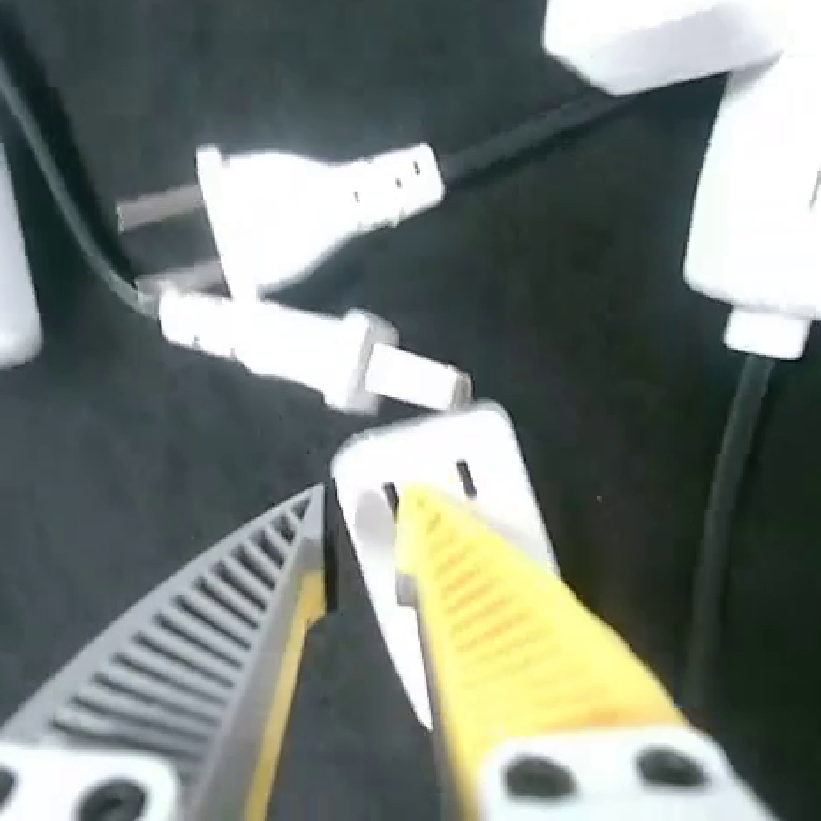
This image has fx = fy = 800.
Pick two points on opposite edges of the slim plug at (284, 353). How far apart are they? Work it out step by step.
Actual size ≈ 4.8 cm
Opposite edges: (170, 341), (461, 373)
Apparent size = √((461 - 170)² + (373 - 341)²) = 293 px
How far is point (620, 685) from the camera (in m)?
0.085
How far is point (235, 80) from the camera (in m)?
0.128
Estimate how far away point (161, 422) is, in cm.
13.8
